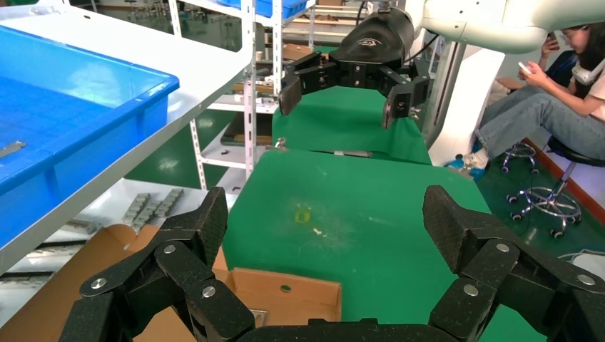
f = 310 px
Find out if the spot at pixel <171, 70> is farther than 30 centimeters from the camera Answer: Yep
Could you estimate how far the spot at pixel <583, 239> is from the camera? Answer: 193.0 centimeters
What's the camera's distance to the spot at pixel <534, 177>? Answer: 248.7 centimeters
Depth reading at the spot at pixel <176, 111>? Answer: 45.2 centimeters
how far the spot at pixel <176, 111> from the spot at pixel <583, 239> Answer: 249.4 centimeters
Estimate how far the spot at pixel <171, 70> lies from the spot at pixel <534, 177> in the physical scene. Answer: 285.6 centimeters
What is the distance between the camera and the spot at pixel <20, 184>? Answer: 22.0 centimeters
